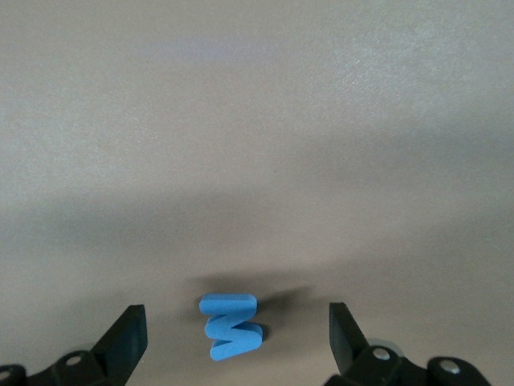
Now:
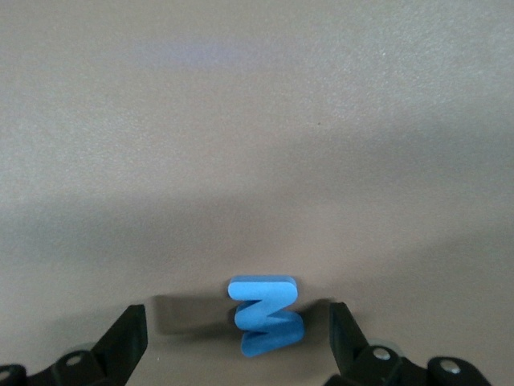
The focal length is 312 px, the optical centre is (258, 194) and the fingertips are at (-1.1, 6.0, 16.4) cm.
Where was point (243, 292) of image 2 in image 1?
[211, 308]
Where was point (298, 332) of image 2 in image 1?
[257, 340]
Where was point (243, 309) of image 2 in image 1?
[212, 321]
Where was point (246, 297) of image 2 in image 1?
[213, 312]
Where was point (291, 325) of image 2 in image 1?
[251, 335]
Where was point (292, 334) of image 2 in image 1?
[253, 342]
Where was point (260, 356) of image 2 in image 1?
[226, 360]
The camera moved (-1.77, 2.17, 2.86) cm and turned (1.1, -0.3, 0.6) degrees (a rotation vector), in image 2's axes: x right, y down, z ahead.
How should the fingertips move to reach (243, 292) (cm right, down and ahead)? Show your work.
In image 1: (211, 308)
Lens distortion: small
With the camera's turn undone = (211, 308) rotated by (-1.1, 0.3, -0.6) degrees = (214, 315)
Parallax in x = 214 - 243 = -29 px
Pixels from centre = 214 - 258 = -44 px
Depth = (focal length * move right - pixels from centre * move ahead) / parallax = (312 * (-1.77) - (-44) * 2.86) / (-29) = (-552.24 - (-125.84)) / (-29) = -426.4 / (-29) = 14.7 cm
Right of the camera = (x - centre x) * depth / focal length = (243 - 258) * 14.7 / 312 = -0.7 cm
Down from the camera = (y - centre y) * depth / focal length = (292 - 194) * 14.7 / 312 = 4.6 cm
From the fingertips = (right, down, depth) - fingertips = (-0.7, 4.6, 14.7) - (-1.1, 6.0, 16.4) = (0.4, -1.4, -1.7) cm
Between the fingers? maybe
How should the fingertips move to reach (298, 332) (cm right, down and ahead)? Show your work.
In image 1: (257, 340)
Lens distortion: small
With the camera's turn undone = (257, 340) rotated by (-1.1, 0.3, -0.6) degrees = (260, 347)
Parallax in x = 260 - 298 = -38 px
Pixels from centre = 260 - 258 = 2 px
Depth = (focal length * move right - pixels from centre * move ahead) / parallax = (312 * (-1.77) - 2 * 2.86) / (-38) = (-552.24 - 5.72) / (-38) = -557.96 / (-38) = 14.7 cm
Right of the camera = (x - centre x) * depth / focal length = (298 - 258) * 14.7 / 312 = 1.9 cm
Down from the camera = (y - centre y) * depth / focal length = (332 - 194) * 14.7 / 312 = 6.5 cm
From the fingertips = (right, down, depth) - fingertips = (1.9, 6.5, 14.7) - (-1.1, 6.0, 16.4) = (3.0, 0.5, -1.7) cm
Between the fingers? maybe
